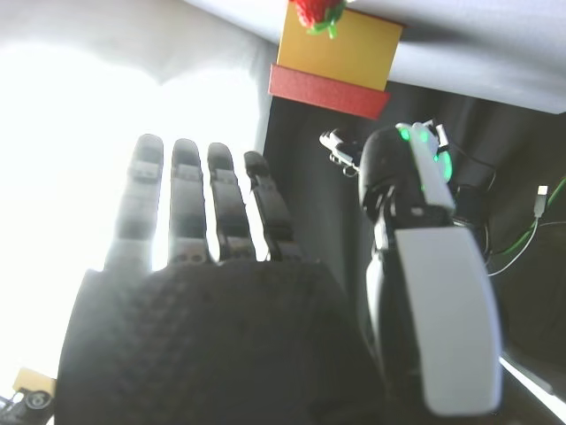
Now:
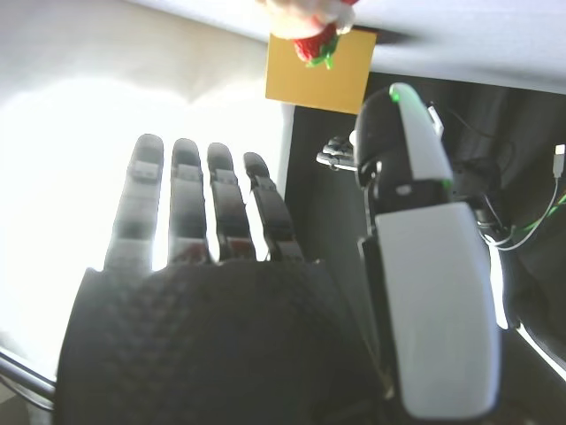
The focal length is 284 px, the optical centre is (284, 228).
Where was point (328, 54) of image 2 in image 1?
[333, 21]
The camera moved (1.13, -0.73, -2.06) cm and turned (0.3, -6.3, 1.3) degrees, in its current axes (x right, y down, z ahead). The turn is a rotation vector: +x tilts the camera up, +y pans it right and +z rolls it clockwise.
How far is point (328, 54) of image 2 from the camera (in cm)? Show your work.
Match in image 1: (333, 21)
Lens distortion: too large to triangulate
Depth by eye ≈ 15.0 cm
